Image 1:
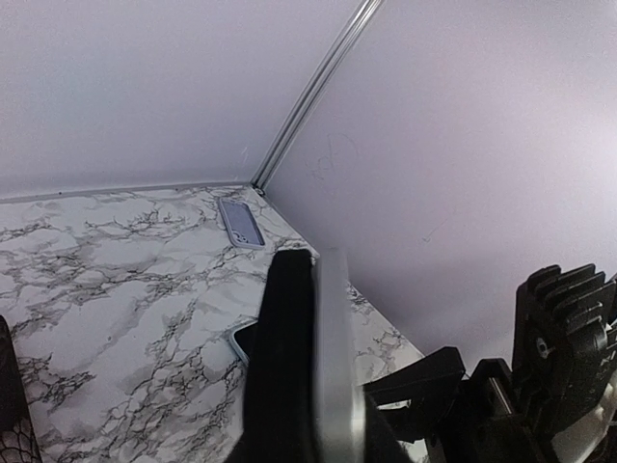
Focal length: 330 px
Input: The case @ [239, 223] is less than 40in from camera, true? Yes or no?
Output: yes
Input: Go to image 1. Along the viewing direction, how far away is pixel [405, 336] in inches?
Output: 29.8in
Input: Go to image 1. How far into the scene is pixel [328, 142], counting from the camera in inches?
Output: 31.6in
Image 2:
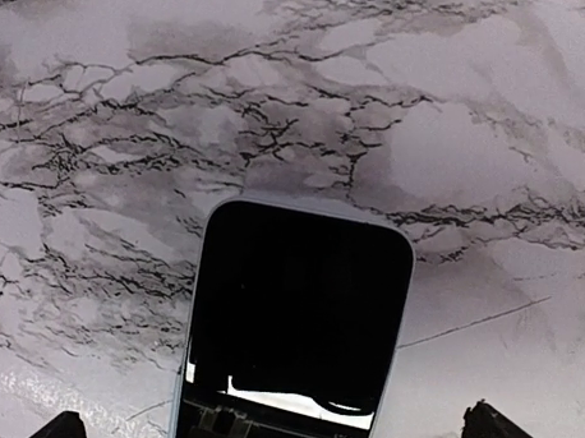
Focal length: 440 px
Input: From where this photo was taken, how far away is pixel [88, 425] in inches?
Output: 6.3in
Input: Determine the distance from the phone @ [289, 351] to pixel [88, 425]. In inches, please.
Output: 3.8in
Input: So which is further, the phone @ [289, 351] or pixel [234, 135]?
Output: pixel [234, 135]
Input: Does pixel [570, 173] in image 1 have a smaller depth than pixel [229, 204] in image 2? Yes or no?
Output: no
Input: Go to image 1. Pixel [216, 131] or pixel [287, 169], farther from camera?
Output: pixel [287, 169]
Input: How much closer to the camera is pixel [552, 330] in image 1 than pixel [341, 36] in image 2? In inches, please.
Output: 4.1in
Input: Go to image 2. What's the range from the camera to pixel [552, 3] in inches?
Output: 7.0in
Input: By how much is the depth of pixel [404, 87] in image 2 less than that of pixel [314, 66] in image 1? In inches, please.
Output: 22.5in
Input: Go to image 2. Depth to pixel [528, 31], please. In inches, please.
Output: 7.0in
